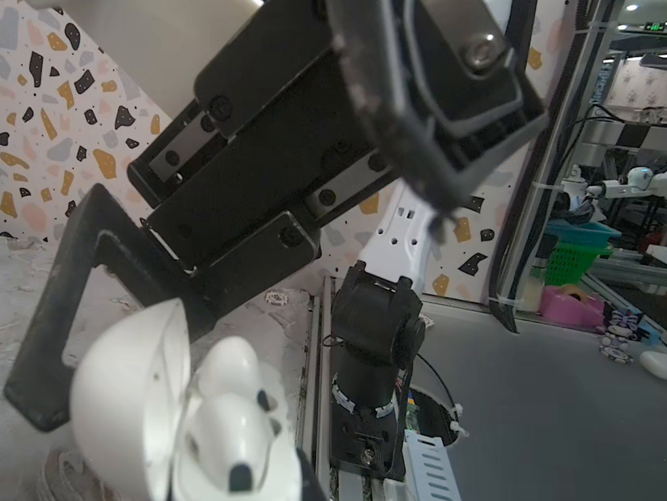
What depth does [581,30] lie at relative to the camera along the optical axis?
677 mm

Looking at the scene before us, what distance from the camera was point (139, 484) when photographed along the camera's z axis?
0.194 feet

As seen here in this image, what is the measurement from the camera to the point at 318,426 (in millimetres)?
463

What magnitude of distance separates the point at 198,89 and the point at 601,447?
23.37 inches

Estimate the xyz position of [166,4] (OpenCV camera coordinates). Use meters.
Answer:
(-0.051, -0.071, 0.118)

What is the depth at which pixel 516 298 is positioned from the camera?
803 millimetres

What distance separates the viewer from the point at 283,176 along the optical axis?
139mm

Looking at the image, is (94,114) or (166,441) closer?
(166,441)

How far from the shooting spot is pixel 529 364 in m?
0.676

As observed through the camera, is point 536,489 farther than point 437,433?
No

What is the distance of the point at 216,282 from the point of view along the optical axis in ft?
0.502

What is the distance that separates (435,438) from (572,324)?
0.444 m

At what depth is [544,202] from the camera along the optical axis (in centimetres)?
74.8

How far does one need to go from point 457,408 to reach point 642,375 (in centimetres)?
34.2

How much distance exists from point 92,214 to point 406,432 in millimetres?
437

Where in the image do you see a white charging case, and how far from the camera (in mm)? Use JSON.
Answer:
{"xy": [239, 498], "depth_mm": 60}

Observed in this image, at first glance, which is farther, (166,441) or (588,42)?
(588,42)

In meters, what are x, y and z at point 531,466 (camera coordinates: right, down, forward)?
(0.193, 0.206, 0.491)
